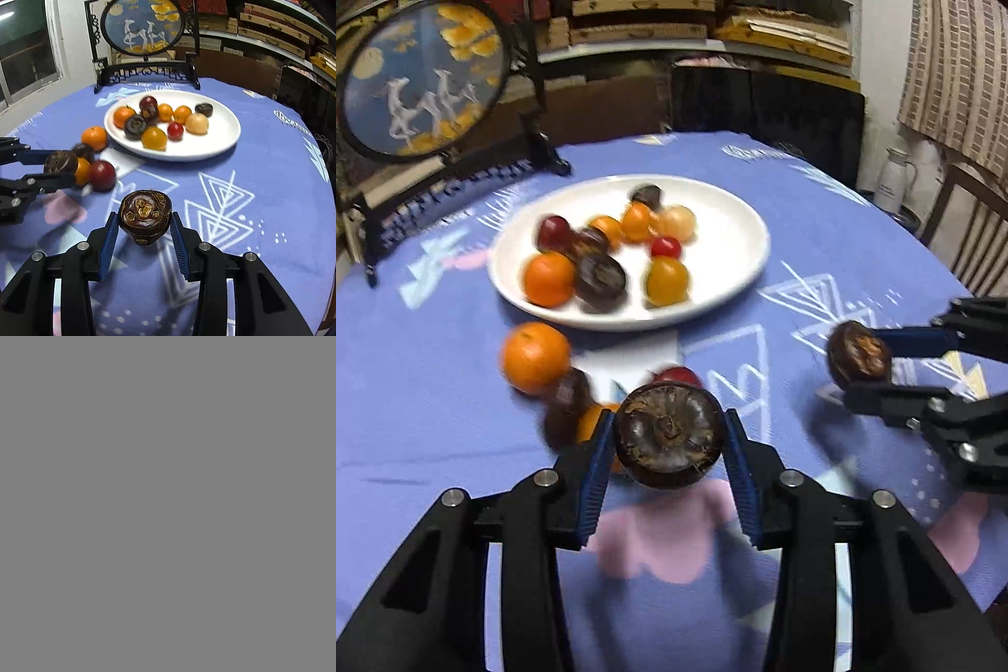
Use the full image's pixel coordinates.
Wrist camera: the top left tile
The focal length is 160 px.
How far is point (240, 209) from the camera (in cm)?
16.8
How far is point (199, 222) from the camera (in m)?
0.165
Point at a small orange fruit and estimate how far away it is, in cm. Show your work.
Location: (82, 171)
Edges: (79, 186), (84, 157)
Size in pixels = √((84 - 79)² + (186 - 157)²) = 29 px
True size ≈ 3.8 cm
Depth = focal length · true size / size in pixels = 160 · 3.8 / 29 = 21.0 cm
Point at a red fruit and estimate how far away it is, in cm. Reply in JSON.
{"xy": [102, 175], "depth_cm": 18.8}
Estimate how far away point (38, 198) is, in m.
0.203
